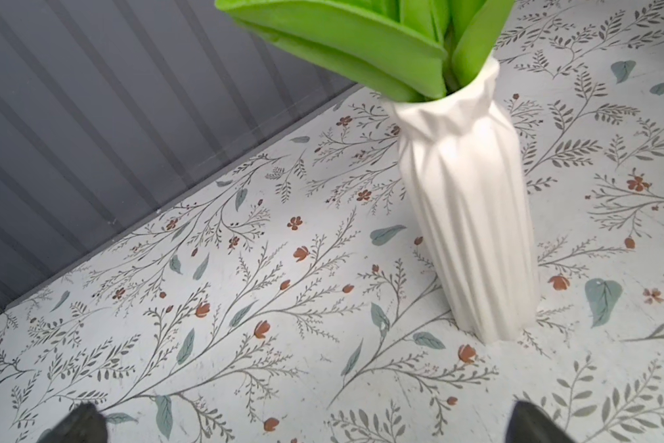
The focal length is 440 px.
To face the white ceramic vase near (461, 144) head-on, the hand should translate 2.8 in right and 0.4 in up.
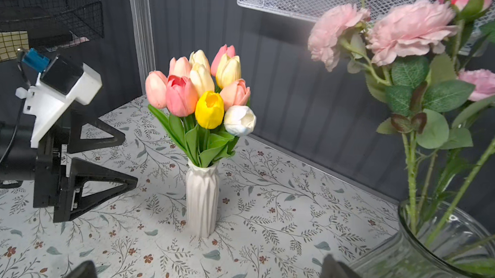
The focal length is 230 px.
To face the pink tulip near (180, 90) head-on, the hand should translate 1.5 in left and 1.0 in up.
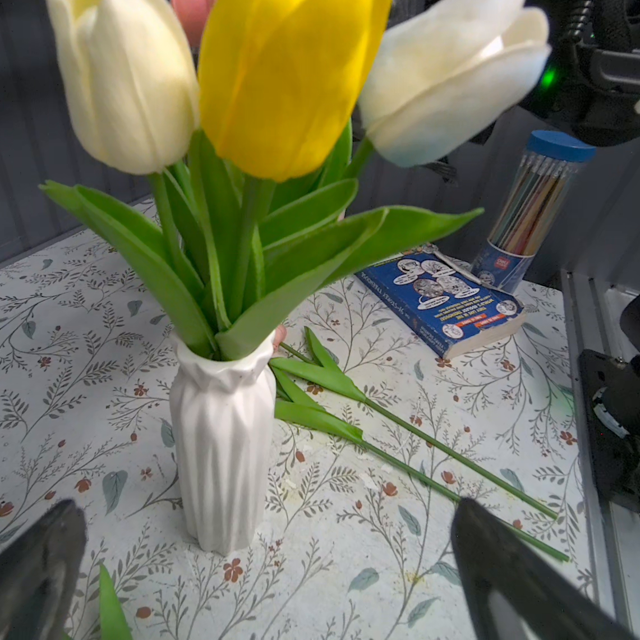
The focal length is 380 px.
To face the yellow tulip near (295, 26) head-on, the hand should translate 0.2 in right and 3.8 in up.
